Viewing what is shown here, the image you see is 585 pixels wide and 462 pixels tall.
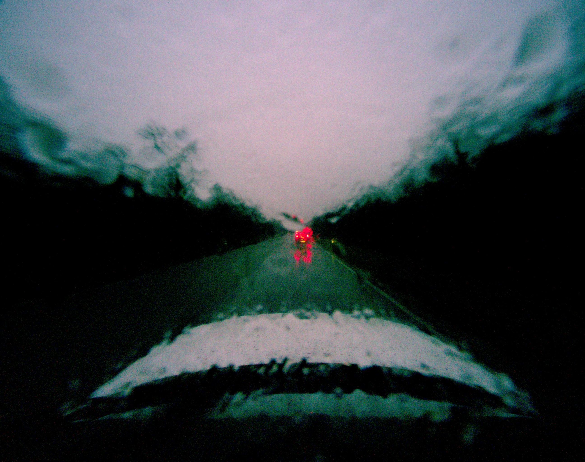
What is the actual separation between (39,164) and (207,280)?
30.0ft

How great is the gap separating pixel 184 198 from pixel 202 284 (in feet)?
57.6

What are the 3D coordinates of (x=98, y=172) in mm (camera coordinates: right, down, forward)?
(-10964, -3110, 12096)

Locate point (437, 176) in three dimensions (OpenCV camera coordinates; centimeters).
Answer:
(811, -302, 1262)

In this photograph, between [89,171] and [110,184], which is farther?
[110,184]

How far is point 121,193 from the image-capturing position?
13886 millimetres

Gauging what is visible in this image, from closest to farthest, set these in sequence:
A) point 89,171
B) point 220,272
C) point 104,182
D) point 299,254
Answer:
point 220,272 < point 89,171 < point 104,182 < point 299,254

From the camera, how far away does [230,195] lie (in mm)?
35920

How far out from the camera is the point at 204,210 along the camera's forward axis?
26962mm

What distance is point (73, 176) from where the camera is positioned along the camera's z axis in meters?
11.3

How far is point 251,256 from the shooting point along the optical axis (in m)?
14.0

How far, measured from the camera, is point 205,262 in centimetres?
1083

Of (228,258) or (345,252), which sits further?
(345,252)

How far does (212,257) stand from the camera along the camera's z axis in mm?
13388

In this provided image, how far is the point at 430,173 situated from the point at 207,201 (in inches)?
991

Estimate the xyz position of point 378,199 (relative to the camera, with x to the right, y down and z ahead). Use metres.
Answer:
(7.26, -2.67, 19.40)

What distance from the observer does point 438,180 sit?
12.4m

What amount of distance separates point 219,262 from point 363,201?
18.5 metres

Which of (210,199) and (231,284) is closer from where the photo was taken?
(231,284)

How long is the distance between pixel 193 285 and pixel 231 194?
3149 centimetres

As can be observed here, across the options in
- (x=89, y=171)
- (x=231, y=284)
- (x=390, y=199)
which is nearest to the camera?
(x=231, y=284)

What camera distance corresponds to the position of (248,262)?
10.7 m

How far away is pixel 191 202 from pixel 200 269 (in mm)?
16213
